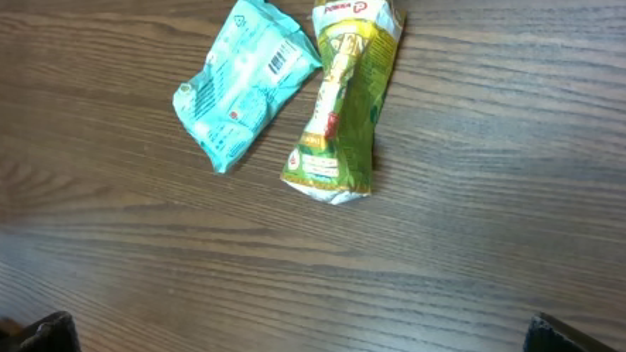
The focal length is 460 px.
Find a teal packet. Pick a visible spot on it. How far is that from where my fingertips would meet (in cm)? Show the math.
Where the fingertips would meet: at (297, 338), depth ≈ 9.5 cm
Teal packet: at (263, 60), depth ≈ 33.7 cm
Ahead = object depth − fingertip depth = 33.7 − 9.5 = 24.2 cm
Right of the fingertips ≈ -2.5 cm
Down from the fingertips ≈ -11.6 cm
Distance = √(ahead² + right² + down²) = √(24.2² + (-2.5)² + (-11.6)²) = 27.0 cm
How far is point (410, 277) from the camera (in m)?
0.326
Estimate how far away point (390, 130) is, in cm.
32.5
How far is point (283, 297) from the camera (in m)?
0.372
